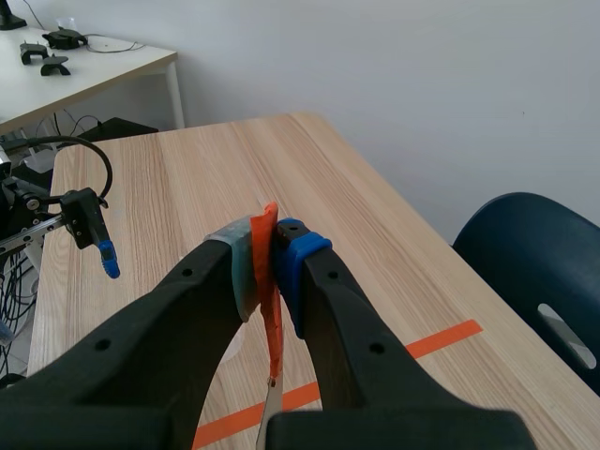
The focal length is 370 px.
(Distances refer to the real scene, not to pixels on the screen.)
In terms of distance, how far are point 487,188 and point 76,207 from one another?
963 millimetres

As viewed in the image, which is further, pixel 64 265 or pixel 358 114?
pixel 358 114

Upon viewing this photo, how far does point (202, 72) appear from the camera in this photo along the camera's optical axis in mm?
1235

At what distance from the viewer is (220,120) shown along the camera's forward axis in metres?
1.326

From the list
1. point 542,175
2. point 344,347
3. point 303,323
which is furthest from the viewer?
point 542,175

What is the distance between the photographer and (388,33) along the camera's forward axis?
2.903 feet

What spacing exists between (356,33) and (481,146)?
0.429m

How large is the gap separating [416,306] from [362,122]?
2.258 feet

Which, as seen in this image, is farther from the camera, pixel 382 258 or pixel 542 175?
pixel 542 175

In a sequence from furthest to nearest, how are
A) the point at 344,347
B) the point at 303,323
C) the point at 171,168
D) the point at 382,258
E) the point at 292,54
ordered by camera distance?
1. the point at 292,54
2. the point at 171,168
3. the point at 382,258
4. the point at 303,323
5. the point at 344,347

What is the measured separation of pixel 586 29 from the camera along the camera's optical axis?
701 millimetres

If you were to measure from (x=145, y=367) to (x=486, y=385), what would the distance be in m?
0.457

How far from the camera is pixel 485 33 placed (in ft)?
2.585

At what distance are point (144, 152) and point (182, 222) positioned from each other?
0.253 metres

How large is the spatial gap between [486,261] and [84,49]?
54.60 inches

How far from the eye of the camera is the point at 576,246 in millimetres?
538

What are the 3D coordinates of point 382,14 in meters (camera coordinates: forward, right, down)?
(0.866, 0.183, -0.497)

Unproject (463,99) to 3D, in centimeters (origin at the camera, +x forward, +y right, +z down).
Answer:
(88.7, 38.4, -30.0)

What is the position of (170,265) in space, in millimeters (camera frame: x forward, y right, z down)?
(538, -200, 63)

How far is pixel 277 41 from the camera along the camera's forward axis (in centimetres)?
103.8

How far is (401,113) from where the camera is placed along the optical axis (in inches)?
38.88

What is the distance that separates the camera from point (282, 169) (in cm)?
73.9
